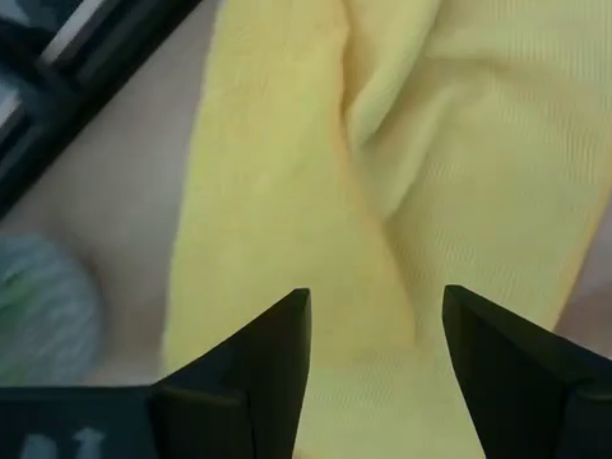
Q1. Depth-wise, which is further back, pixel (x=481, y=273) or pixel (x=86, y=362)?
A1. pixel (x=86, y=362)

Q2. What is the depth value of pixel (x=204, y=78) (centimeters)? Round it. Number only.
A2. 19

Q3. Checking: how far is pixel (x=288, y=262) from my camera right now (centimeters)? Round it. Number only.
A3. 19

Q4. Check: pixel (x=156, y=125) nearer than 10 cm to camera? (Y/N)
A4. N.

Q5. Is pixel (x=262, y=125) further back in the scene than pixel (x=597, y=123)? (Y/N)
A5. Y.

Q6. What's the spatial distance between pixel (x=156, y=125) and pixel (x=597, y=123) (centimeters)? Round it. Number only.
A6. 19

